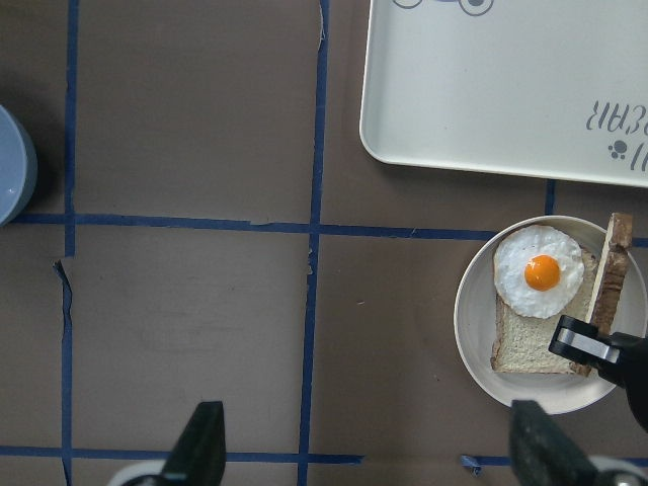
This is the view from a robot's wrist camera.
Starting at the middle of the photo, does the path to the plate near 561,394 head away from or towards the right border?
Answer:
towards
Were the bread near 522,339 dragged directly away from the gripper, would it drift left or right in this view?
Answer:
right
